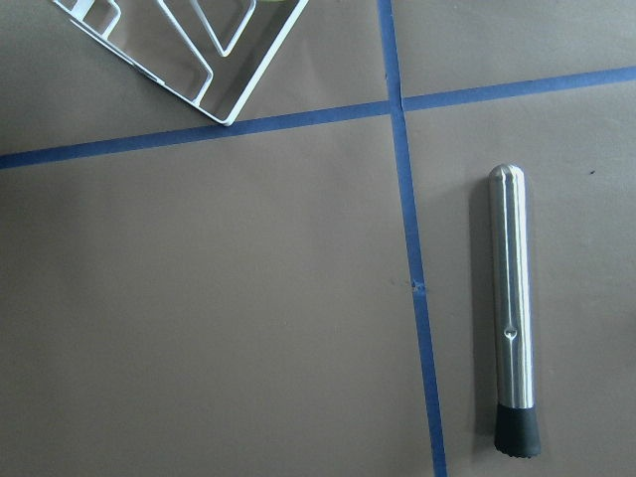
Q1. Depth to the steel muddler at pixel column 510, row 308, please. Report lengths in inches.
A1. 12.8 in.

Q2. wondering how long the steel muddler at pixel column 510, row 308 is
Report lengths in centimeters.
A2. It's 20.7 cm long.

